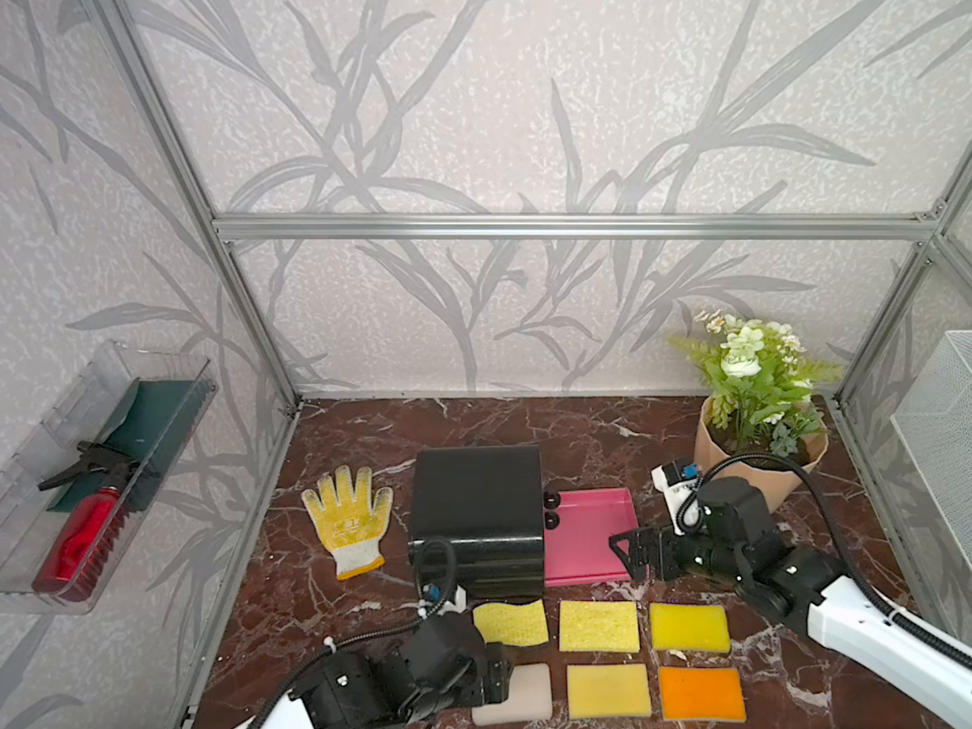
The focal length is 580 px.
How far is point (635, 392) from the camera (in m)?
1.254
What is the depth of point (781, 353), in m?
0.870
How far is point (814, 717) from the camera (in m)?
0.833
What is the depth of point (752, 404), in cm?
91.8
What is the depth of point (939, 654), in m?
0.477
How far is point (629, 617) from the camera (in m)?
0.911
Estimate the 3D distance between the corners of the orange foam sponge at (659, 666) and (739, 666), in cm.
11.5
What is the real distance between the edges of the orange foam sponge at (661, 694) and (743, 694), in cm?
11.8
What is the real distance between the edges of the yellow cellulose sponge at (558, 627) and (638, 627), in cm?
12.3
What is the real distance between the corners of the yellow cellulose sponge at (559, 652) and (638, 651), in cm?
12.0
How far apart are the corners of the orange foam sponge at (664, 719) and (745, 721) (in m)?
0.111
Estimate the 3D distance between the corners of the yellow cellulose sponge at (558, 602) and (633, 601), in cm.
11.9
